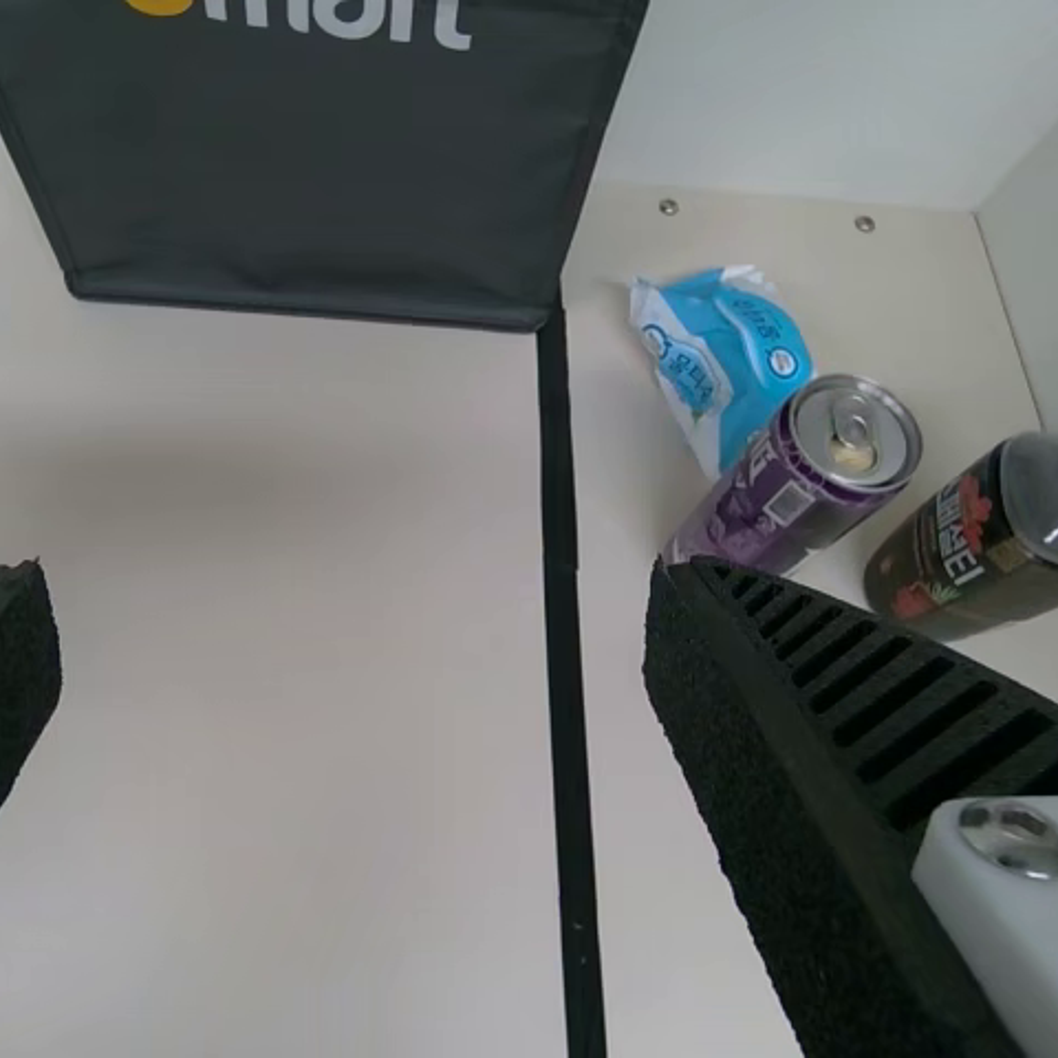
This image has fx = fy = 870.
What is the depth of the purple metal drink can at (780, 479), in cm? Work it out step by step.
Physical size ~ 5.2 cm
Edges: (748, 447), (839, 538)
Size in pixels = sqrt((839 - 748)**2 + (538 - 447)**2) = 129 px
Depth = focal length * physical size / size in pixels = 870 * 5.2 / 129 = 35.1 cm
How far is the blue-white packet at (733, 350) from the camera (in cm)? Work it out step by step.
Physical size ~ 7.9 cm
Edges: (662, 386), (792, 321)
Size in pixels = sqrt((792 - 662)**2 + (386 - 321)**2) = 145 px
Depth = focal length * physical size / size in pixels = 870 * 7.9 / 145 = 47.4 cm
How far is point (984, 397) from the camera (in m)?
0.541
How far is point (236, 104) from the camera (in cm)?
39.8
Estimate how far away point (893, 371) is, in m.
0.545
